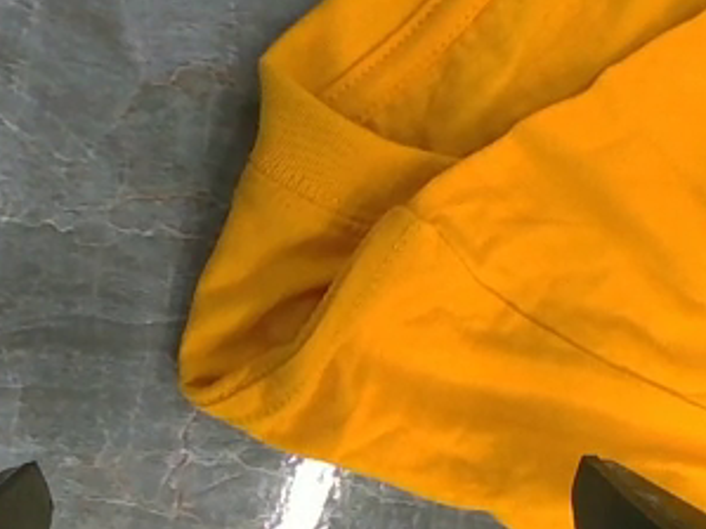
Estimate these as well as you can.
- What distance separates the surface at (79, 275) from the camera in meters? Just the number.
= 0.206
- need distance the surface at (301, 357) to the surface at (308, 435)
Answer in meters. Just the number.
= 0.023
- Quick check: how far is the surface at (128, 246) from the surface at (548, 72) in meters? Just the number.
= 0.106
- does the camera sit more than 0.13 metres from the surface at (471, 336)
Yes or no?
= Yes
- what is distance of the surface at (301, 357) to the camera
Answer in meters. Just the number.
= 0.198
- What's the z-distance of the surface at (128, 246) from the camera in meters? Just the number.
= 0.209
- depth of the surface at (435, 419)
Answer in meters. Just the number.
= 0.217
